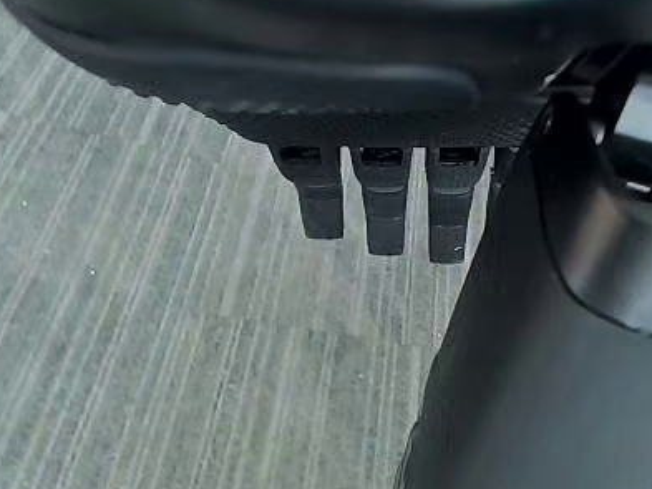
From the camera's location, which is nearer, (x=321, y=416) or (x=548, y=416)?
(x=548, y=416)

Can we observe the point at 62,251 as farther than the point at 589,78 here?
Yes

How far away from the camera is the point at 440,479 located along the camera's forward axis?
0.282 feet

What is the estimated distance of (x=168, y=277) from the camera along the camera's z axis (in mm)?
670

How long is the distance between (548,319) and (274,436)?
1.924 feet

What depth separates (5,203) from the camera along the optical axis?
2.262 ft

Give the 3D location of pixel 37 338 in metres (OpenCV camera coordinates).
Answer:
(-0.306, 0.103, 0.623)

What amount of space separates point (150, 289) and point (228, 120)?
0.603m

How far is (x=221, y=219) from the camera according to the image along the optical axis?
719 millimetres

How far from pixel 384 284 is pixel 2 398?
43.5 cm

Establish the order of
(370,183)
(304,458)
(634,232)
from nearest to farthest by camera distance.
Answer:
(634,232)
(370,183)
(304,458)

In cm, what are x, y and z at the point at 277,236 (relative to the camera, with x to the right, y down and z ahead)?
(-6.2, -1.1, 71.7)

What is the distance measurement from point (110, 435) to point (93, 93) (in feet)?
1.540

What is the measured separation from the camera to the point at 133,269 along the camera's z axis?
671 millimetres

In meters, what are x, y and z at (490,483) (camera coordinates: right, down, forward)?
(0.026, 0.038, 0.077)

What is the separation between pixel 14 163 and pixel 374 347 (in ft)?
1.669

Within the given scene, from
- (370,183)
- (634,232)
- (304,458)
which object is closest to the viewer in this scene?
(634,232)

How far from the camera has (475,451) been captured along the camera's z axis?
0.251 feet

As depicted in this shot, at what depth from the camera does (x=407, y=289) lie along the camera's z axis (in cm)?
70.9

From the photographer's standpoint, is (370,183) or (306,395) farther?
(306,395)

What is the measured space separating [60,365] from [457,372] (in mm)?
623

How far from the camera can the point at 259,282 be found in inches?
26.89

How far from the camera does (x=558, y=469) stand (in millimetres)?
70
